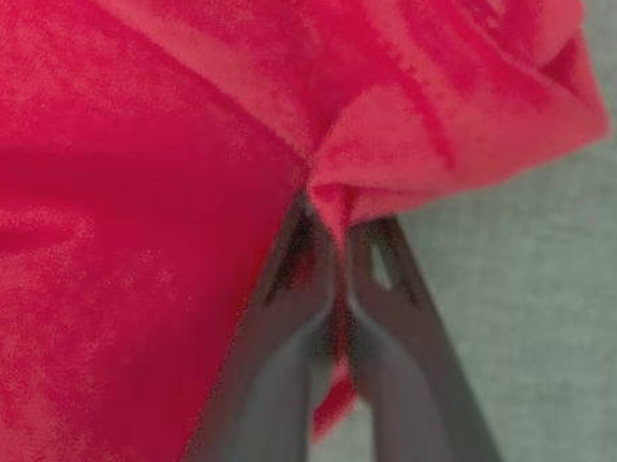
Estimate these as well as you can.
<question>For this image, is point <134, 278> less than 8 cm away from the camera?</question>
<answer>No.</answer>
<question>Estimate, in the real 3D scene, the distance from point <365, 207> to point <568, 130>. Measure in centimeters. Round it. Digits only.</question>
<answer>3</answer>
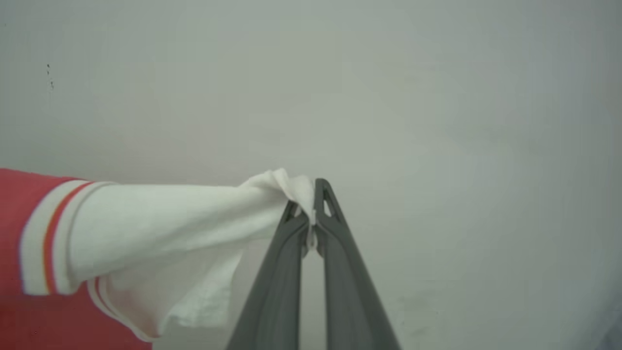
<question>For this image, is point <220, 44> less than 20 cm away from the camera?</question>
<answer>No.</answer>
<question>Estimate, in the real 3D scene, the distance from point <305, 153> to point <220, 44>. Measure in centimeters. Round it. Digits only.</question>
<answer>21</answer>
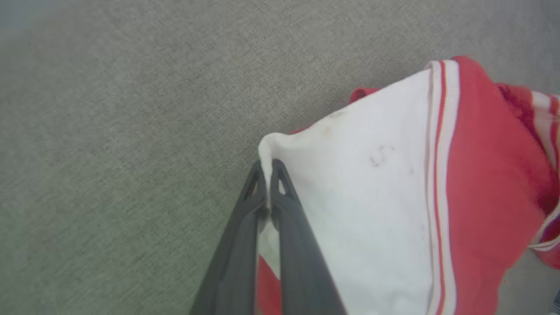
<question>For this image, is point <86, 280> less than 6 cm away from the camera?</question>
<answer>No.</answer>
<question>Estimate, in the real 3D scene, the distance from point <106, 110> to point <160, 19>. Measure in centimeters. Round it. Digits only.</question>
<answer>7</answer>
